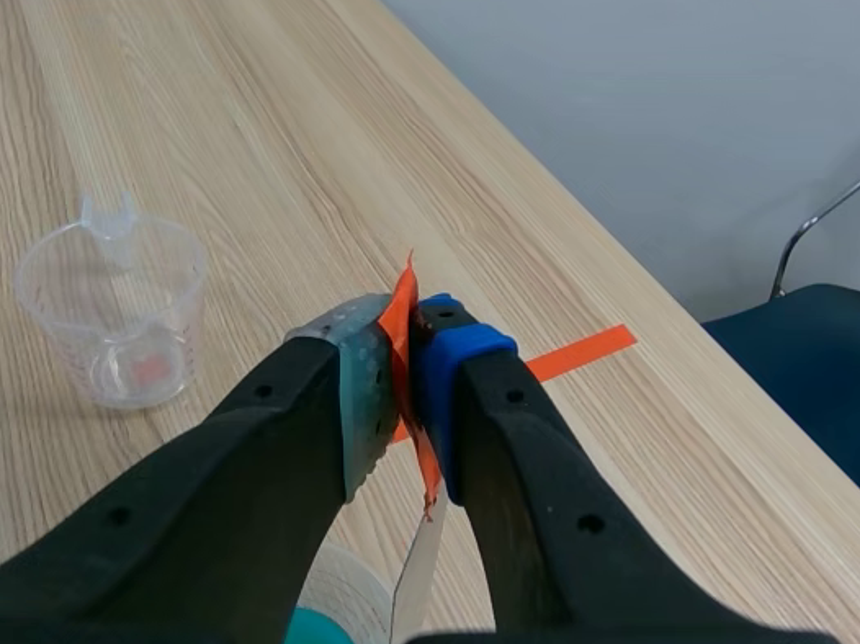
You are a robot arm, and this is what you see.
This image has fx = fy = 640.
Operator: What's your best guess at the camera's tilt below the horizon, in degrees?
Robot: 49 deg
